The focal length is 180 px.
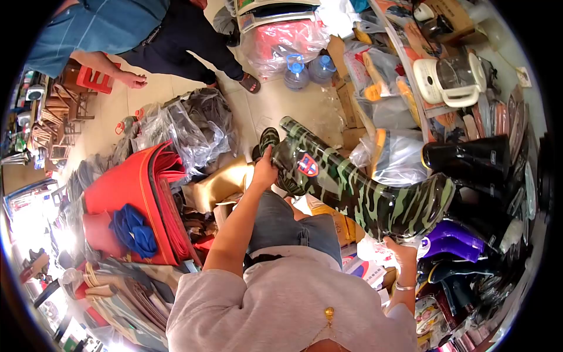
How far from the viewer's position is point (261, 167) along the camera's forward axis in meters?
0.476

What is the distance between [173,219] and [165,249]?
0.411ft

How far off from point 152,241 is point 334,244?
64.2 cm

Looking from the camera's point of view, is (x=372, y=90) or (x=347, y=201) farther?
(x=372, y=90)

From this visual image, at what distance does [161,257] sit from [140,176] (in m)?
0.307

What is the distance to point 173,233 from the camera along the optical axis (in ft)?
1.889

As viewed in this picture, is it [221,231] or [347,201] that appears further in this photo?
[347,201]

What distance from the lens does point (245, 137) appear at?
1.238 meters

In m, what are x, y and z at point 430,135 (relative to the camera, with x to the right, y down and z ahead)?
(0.541, -0.150, 0.447)

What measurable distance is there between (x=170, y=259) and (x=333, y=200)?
1.893ft

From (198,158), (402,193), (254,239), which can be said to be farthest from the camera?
(198,158)

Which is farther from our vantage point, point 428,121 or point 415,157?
point 415,157

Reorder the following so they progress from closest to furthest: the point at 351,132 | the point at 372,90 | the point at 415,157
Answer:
the point at 415,157 < the point at 372,90 < the point at 351,132

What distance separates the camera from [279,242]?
47.5 centimetres

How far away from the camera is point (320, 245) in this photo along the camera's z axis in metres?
0.505

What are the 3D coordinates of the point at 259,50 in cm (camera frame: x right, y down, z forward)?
(-8.4, -65.0, 75.5)

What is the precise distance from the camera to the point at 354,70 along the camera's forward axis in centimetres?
67.3

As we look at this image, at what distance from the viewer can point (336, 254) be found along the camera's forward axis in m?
0.521

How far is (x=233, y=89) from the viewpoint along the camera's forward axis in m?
1.137

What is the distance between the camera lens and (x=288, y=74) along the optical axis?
3.147ft

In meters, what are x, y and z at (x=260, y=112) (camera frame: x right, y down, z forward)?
(-0.109, -0.460, 1.206)

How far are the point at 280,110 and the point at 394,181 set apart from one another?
867mm

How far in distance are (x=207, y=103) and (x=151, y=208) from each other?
2.123ft
